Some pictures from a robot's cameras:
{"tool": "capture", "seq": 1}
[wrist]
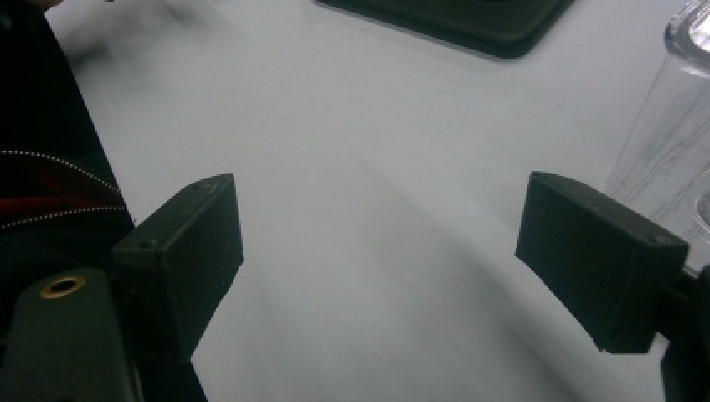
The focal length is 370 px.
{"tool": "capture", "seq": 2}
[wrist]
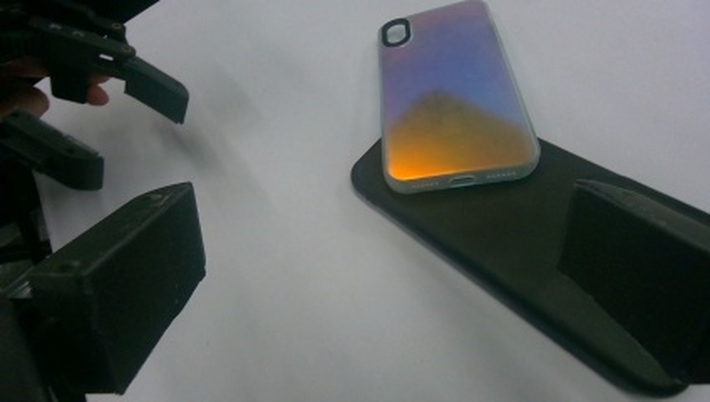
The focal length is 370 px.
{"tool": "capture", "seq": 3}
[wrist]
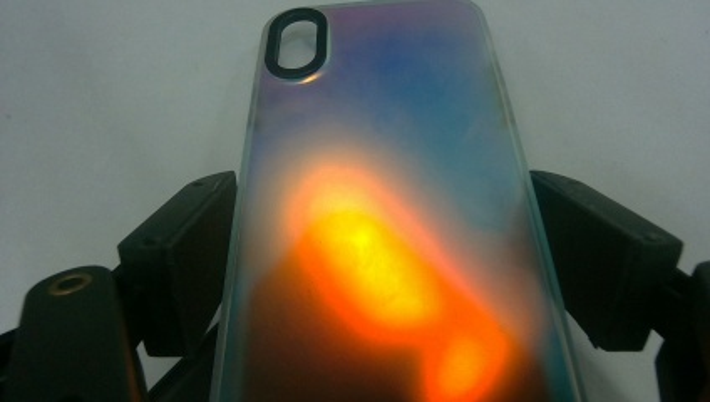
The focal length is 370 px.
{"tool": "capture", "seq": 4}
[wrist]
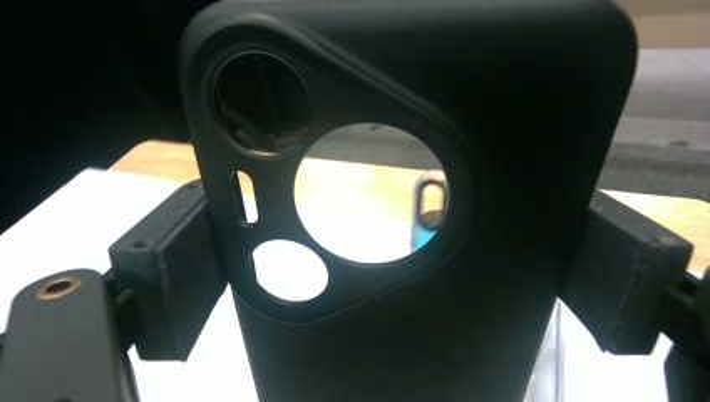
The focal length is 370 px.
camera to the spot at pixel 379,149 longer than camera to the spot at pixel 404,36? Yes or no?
Yes
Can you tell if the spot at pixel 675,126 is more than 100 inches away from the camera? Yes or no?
No
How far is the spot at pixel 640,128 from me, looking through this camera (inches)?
54.3 inches
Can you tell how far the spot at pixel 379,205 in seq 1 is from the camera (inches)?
6.2 inches
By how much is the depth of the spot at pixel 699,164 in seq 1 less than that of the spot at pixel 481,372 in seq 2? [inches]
1.0 inches
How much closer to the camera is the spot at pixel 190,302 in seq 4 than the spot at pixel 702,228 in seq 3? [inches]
1.0 inches
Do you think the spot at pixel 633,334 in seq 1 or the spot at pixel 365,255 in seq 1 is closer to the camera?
The spot at pixel 633,334 in seq 1
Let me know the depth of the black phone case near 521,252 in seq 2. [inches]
6.2 inches
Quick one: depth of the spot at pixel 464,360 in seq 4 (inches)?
3.6 inches
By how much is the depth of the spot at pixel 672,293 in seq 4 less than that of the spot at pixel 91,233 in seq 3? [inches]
1.6 inches
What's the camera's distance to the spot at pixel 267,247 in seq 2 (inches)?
8.0 inches
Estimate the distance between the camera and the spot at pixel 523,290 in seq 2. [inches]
5.9 inches
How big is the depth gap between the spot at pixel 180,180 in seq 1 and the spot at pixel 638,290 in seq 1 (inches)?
5.6 inches
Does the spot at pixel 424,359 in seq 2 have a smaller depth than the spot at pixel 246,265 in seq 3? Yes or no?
No
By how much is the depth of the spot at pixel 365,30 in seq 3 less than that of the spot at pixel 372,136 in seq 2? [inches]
4.7 inches
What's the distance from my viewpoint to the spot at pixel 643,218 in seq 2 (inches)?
2.7 inches
